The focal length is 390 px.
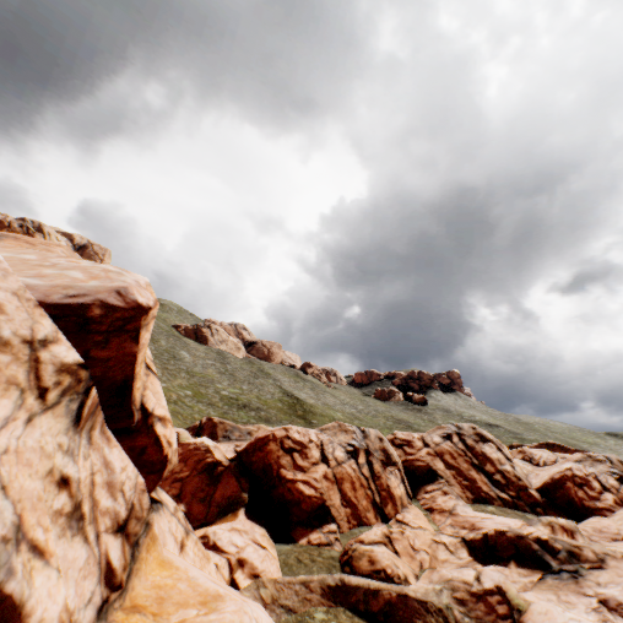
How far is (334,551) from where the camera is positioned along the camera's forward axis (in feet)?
78.6

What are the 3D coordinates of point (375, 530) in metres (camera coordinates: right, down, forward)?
(4.36, 14.82, 25.00)

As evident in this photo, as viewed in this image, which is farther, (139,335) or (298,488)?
(298,488)

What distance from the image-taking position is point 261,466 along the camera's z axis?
1120 inches

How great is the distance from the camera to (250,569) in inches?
802

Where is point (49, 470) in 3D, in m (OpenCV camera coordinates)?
(-5.08, 3.17, 7.92)

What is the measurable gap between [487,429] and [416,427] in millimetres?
16512

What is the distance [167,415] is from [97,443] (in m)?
7.25

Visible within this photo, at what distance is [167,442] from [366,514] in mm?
19067

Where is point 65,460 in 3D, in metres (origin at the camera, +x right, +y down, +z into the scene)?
(-5.10, 3.18, 8.46)

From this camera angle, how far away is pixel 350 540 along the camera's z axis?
25381mm

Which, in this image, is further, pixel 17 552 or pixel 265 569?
pixel 265 569

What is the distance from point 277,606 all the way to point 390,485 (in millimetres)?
15532

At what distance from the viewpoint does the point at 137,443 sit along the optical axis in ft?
47.1

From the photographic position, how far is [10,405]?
7155mm

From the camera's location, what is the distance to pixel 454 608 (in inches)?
734

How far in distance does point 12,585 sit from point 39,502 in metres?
1.51

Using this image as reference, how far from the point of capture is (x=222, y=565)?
19.7 meters

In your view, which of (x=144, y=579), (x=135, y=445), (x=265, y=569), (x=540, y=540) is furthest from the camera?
(x=540, y=540)

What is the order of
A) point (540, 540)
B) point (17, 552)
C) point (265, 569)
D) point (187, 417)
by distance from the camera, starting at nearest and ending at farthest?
point (17, 552), point (265, 569), point (540, 540), point (187, 417)

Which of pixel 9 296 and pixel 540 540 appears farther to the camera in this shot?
pixel 540 540

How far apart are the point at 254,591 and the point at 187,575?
10.8 metres

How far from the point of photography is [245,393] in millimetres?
63478
